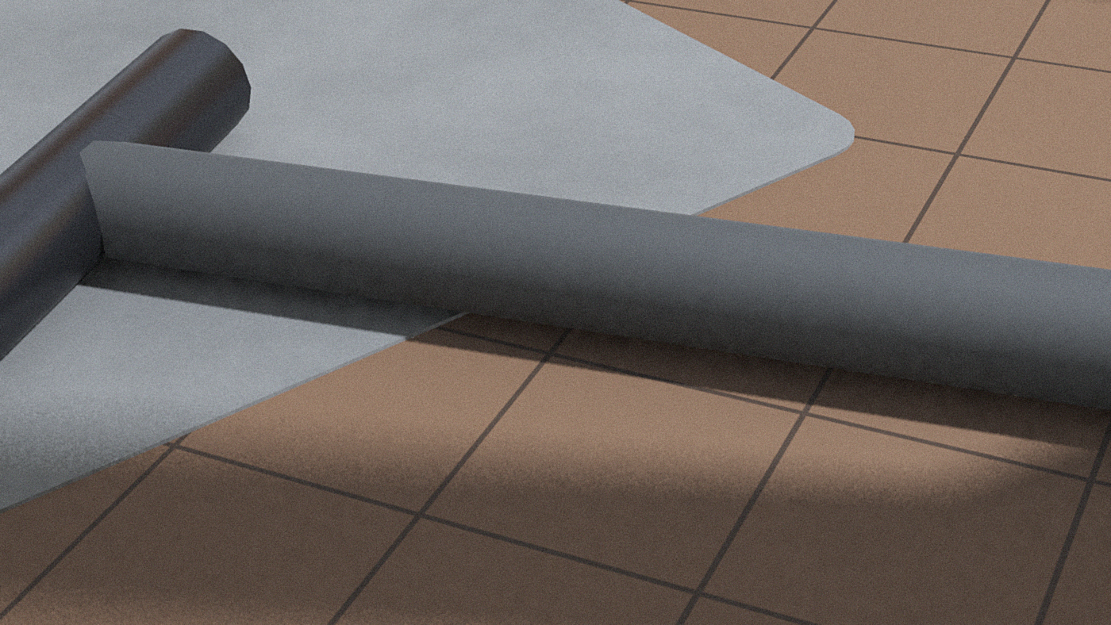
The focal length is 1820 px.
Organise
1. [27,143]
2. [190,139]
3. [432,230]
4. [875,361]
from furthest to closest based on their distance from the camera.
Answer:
[27,143] → [190,139] → [432,230] → [875,361]

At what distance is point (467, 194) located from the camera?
356 mm

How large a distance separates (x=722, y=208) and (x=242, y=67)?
4.65 inches

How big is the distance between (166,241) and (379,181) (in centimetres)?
4.7

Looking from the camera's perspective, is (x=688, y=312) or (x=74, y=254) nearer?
(x=688, y=312)

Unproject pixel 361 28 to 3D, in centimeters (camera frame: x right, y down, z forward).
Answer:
(-5.1, -7.5, 48.2)

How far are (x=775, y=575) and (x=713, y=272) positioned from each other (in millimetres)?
62

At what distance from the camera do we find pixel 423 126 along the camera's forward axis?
0.435 metres

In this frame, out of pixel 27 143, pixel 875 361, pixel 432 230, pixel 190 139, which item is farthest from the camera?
pixel 27 143

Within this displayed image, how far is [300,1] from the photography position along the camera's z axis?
1.637ft

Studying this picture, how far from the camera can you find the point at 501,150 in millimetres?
423

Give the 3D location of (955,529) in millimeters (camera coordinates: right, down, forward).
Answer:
(67, 37, 306)

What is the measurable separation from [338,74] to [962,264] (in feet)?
0.633

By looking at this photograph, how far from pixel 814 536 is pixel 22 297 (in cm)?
15.9

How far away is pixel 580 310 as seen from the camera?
34.6 cm

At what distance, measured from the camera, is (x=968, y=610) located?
0.290 meters

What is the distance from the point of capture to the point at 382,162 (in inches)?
16.57

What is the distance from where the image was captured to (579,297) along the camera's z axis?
1.128 feet

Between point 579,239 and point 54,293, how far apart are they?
10.7 centimetres

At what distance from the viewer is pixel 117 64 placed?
47.2 centimetres

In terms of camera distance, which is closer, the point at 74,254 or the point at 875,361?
the point at 875,361

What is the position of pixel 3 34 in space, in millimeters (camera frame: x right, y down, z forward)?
(-149, -75, 491)

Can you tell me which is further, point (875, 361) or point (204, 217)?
point (204, 217)
